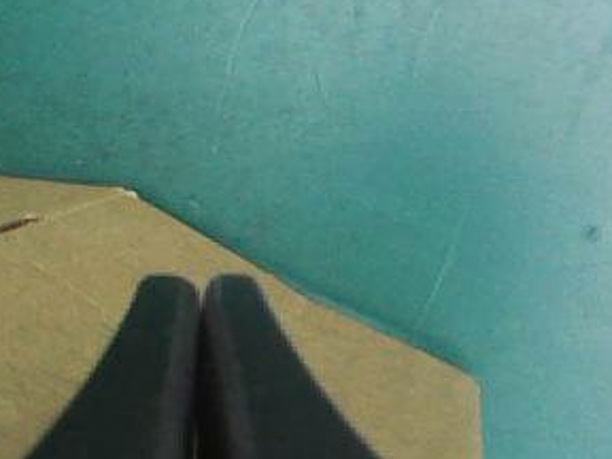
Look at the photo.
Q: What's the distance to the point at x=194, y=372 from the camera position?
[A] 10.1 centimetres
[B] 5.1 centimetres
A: A
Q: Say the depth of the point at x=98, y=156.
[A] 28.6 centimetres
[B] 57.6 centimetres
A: A
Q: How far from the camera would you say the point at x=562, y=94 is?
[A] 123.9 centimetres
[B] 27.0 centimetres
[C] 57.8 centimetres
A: B
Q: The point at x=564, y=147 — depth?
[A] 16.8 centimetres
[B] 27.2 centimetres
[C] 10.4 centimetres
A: B
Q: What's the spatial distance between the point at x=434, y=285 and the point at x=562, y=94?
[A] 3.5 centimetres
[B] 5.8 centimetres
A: B
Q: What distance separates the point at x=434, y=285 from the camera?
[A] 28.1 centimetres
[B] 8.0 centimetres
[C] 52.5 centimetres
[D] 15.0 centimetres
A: A
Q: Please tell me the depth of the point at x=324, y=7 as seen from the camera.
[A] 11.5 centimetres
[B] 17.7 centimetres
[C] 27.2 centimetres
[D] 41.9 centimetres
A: C
